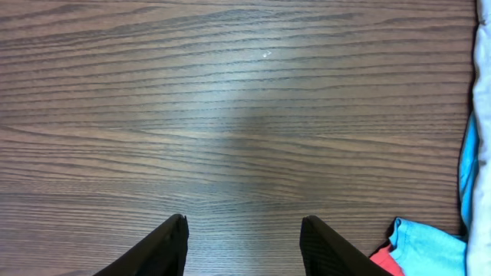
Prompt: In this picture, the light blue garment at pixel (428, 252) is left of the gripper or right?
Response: right

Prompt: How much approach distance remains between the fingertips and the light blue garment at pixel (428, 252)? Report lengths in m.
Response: 0.117 m

